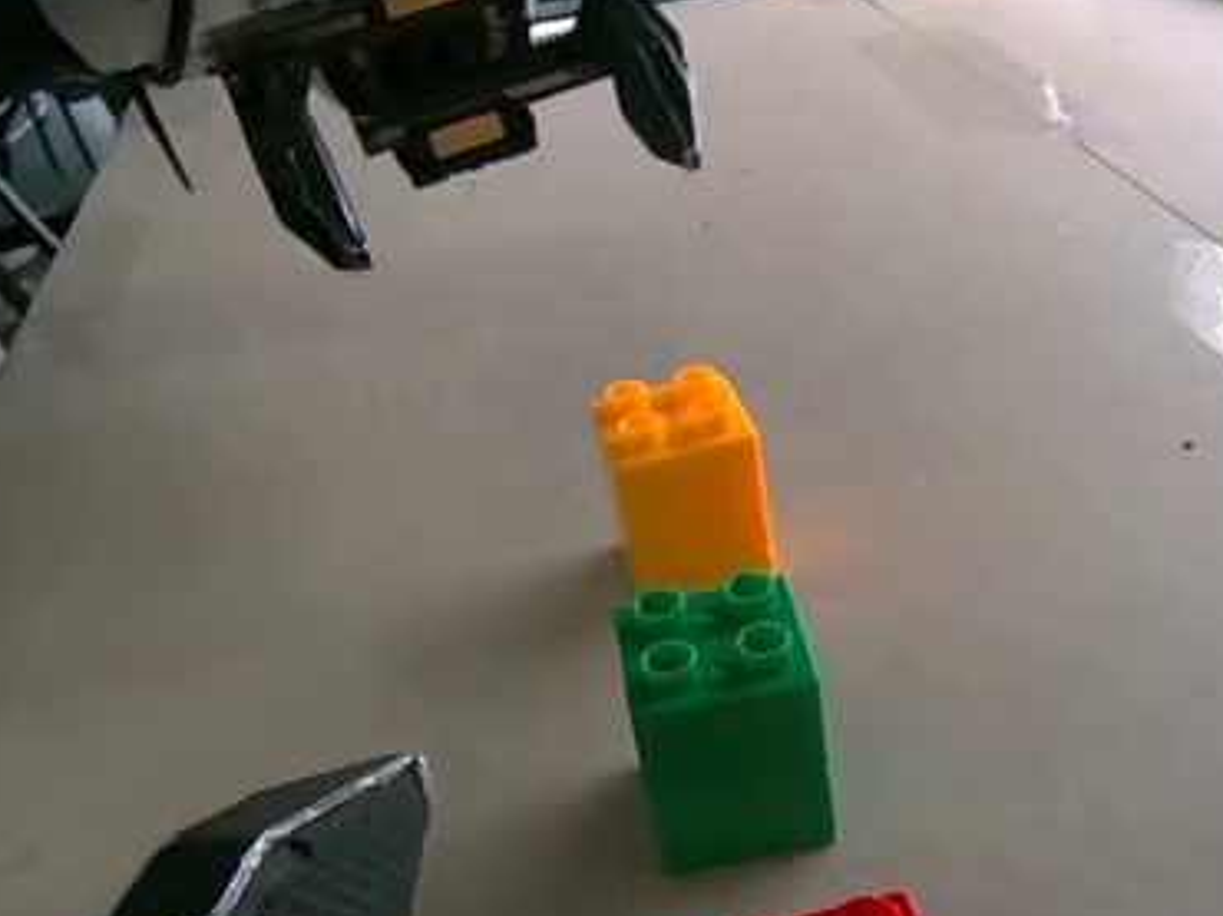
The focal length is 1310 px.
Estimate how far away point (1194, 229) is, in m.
0.404
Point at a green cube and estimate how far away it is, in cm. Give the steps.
Location: (722, 686)
Opposite edges: (705, 594), (753, 854)
Apparent size = sqrt((753 - 705)^2 + (854 - 594)^2) = 264 px
True size: about 4.6 cm
Depth = focal length * true size / apparent size = 1310 * 4.6 / 264 = 22.8 cm
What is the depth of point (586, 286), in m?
0.417
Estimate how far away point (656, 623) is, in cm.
21.7
